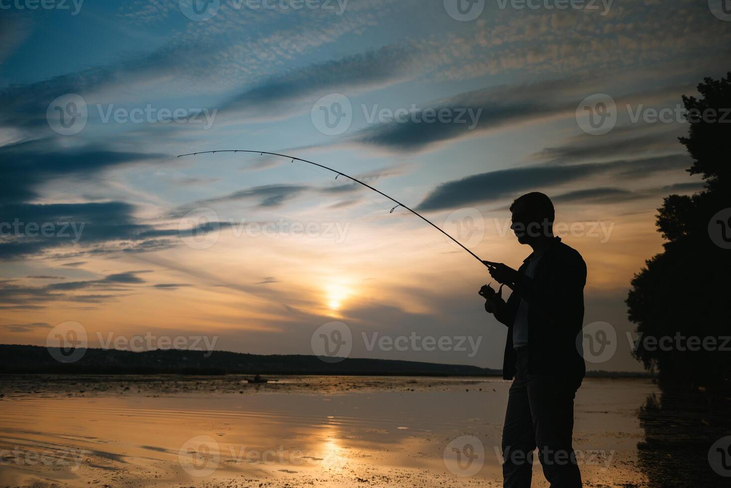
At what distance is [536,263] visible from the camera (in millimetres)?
4328

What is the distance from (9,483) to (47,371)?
81696 mm

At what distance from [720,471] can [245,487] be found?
6619 mm

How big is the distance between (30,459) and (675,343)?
1195 inches

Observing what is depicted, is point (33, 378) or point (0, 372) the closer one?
point (33, 378)

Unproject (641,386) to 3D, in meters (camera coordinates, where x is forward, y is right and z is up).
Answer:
(65.75, 30.23, -15.59)

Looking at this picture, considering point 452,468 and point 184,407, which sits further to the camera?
point 184,407

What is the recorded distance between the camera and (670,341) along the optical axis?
105 feet

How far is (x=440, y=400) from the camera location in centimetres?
2945

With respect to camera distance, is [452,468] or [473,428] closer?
[452,468]

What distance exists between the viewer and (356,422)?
1634cm

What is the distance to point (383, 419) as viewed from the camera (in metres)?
17.3

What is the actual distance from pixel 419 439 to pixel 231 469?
5119 millimetres

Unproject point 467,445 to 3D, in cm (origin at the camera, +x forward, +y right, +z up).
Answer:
(1152, 197, -387)

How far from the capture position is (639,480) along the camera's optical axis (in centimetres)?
786

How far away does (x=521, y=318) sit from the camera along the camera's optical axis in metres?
4.33

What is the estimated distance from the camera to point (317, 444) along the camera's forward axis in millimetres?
11422

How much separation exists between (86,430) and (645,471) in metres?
10.9

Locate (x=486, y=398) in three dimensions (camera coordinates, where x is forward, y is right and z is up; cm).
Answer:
(3262, 657, -839)

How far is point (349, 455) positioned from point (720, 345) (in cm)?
1894

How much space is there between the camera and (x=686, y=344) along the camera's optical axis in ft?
96.0

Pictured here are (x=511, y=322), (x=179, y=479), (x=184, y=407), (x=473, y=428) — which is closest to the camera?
(x=511, y=322)

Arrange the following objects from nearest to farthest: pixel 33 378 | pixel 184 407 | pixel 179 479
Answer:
pixel 179 479 → pixel 184 407 → pixel 33 378
